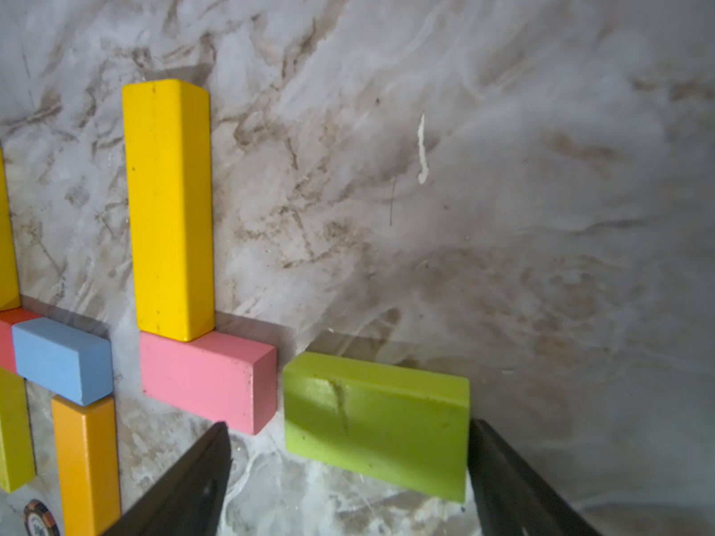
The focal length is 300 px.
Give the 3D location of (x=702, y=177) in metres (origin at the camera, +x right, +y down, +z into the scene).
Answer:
(0.080, -0.019, 0.071)

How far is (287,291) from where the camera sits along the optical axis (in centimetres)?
11.5

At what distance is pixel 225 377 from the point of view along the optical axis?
0.111m

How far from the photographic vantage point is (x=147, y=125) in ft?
0.354

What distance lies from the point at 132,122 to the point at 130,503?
0.195m

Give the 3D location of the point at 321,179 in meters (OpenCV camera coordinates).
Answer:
(-0.012, -0.029, 0.103)

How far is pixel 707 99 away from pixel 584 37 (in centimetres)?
2.9

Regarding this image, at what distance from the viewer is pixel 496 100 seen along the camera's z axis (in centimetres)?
8.3

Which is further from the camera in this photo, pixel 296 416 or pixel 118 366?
pixel 118 366

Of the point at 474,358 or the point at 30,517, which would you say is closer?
the point at 474,358

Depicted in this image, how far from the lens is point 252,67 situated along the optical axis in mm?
106

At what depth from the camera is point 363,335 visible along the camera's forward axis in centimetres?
10.7

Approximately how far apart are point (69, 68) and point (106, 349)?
13.0 centimetres

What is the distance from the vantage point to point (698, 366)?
77mm

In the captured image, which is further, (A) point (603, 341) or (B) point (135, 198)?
(B) point (135, 198)

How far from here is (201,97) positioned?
4.30 inches

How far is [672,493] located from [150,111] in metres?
0.193
